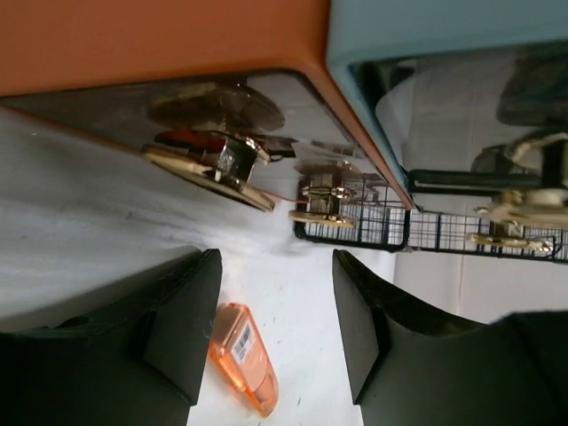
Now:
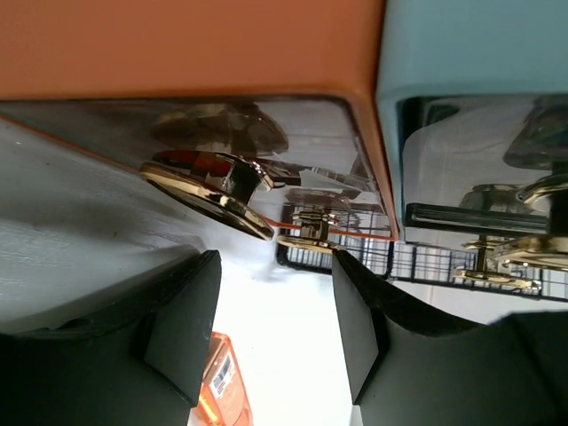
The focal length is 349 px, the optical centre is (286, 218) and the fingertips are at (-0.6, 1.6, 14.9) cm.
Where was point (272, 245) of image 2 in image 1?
[288, 220]
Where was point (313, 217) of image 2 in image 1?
[322, 192]
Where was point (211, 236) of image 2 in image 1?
[225, 213]
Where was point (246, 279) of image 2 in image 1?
[264, 253]
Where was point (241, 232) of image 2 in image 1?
[254, 209]
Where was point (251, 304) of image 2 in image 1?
[270, 278]
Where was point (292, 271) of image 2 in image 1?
[311, 244]
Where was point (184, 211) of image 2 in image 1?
[195, 189]
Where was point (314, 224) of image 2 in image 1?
[323, 198]
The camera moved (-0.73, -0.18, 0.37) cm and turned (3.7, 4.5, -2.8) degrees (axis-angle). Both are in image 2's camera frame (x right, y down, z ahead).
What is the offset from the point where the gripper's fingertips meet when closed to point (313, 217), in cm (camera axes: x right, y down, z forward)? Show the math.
Match in image 1: (322, 192)
Lens distortion: small
Without the rotation = (322, 192) rotated by (-3.7, -4.5, 2.8) degrees = (295, 216)
Shift in x = 295 - 313 = -18 px
Pixels from centre = 295 - 286 = 9 px
Depth = (focal length * move right - pixels from centre * move ahead) / shift = (349 * (-0.73) - 9 * 0.37) / (-18) = (-254.77 - 3.33) / (-18) = -258.1 / (-18) = 14.3 cm
Right of the camera = (x - centre x) * depth / focal length = (313 - 286) * 14.3 / 349 = 1.1 cm
Down from the camera = (y - centre y) * depth / focal length = (217 - 218) * 14.3 / 349 = 0.0 cm
From the fingertips = (right, down, depth) - fingertips = (1.1, 0.0, 14.3) - (-0.6, 1.6, 14.9) = (1.7, -1.6, -0.6) cm
If I closed now, would that point be between the fingertips? maybe
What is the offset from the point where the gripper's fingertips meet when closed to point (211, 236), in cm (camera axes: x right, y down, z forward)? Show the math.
Match in image 1: (225, 213)
Lens distortion: small
Without the rotation = (225, 213) rotated by (-3.7, -4.5, 2.8) degrees = (196, 232)
Shift in x = 196 - 211 = -15 px
Pixels from centre = 196 - 286 = -90 px
Depth = (focal length * move right - pixels from centre * move ahead) / shift = (349 * (-0.73) - (-90) * 0.37) / (-15) = (-254.77 - (-33.3)) / (-15) = -221.47 / (-15) = 14.8 cm
Right of the camera = (x - centre x) * depth / focal length = (211 - 286) * 14.8 / 349 = -3.2 cm
Down from the camera = (y - centre y) * depth / focal length = (236 - 218) * 14.8 / 349 = 0.8 cm
From the fingertips = (right, down, depth) - fingertips = (-3.2, 0.8, 14.8) - (-0.6, 1.6, 14.9) = (-2.6, -0.8, -0.1) cm
If I closed now, would that point be between the fingertips? maybe
